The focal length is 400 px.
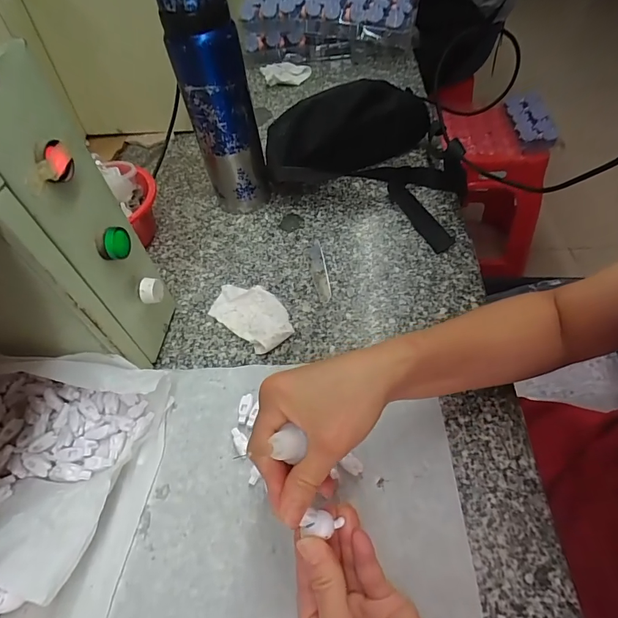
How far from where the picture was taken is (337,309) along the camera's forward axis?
0.459m

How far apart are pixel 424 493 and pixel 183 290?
0.353m

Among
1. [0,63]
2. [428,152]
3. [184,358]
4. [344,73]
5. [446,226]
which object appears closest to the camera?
[0,63]

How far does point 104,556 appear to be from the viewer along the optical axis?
322 mm

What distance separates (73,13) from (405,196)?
626mm

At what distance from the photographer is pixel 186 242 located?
1.838 ft

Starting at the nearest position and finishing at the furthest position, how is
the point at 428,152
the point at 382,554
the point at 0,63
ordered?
the point at 0,63, the point at 382,554, the point at 428,152

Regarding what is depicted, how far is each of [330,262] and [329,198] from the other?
0.425 ft

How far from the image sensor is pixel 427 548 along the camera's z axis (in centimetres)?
30.9

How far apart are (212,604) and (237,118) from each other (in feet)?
1.613

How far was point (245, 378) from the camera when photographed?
413 millimetres

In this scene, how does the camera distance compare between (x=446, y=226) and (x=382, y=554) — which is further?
(x=446, y=226)

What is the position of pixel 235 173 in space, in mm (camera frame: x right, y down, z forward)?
(-97, -181, 534)

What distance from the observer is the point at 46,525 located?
0.299 m

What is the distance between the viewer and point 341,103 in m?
0.562

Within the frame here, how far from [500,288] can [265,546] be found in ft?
3.189

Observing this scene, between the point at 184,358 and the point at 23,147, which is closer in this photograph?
the point at 23,147

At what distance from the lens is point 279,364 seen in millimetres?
421

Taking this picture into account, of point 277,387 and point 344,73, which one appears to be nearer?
point 277,387

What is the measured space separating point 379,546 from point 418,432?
0.100 meters

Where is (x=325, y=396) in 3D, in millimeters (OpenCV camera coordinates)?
(10, 52, 239)

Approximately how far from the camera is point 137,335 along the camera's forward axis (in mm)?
412

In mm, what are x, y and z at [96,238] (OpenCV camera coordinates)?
(-179, -59, 337)
